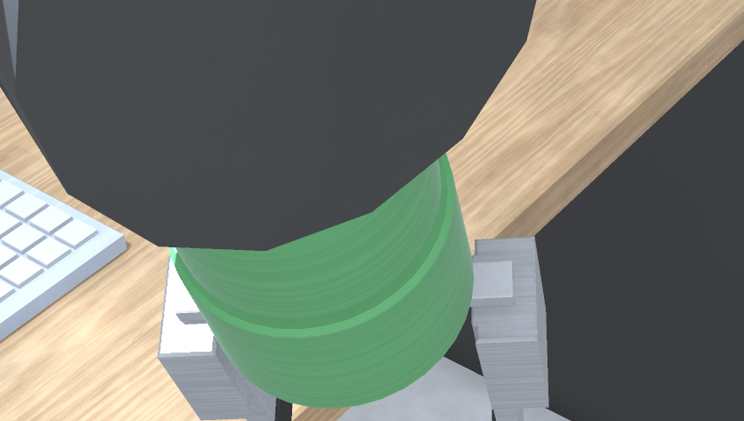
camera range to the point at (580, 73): 92.2 cm
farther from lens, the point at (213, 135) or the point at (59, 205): the point at (59, 205)
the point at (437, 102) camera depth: 28.5 cm
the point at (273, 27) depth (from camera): 25.7 cm
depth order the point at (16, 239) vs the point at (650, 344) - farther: the point at (650, 344)
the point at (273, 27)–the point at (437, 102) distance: 4.2 cm
